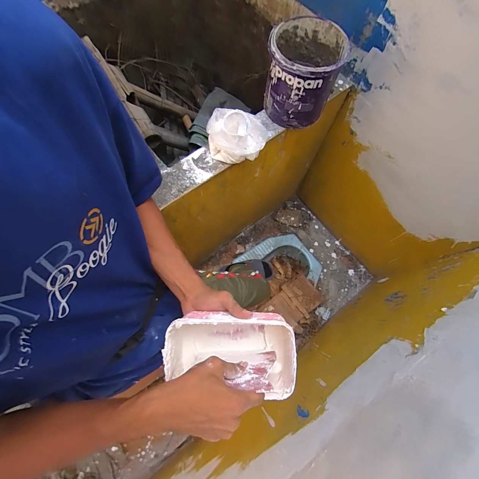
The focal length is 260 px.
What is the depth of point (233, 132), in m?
0.640
